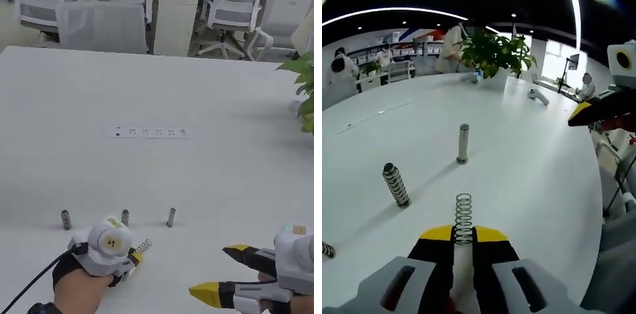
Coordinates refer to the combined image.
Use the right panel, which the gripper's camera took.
<question>Now find how far the white table at (535,163) is from the spot at pixel (467,280). Measure in millimetres. Leave out the unit.</question>
<answer>200</answer>
<question>As seen in the photo, which lies farther from the camera: the spring at (464,213) or the spot at pixel (453,159)?</question>
<answer>spot at pixel (453,159)</answer>
<question>State how much farther from the camera the spot at pixel (525,111) is than the bare pin at (463,143). Measure in millimetres. Leave out the unit.</question>
<answer>269</answer>
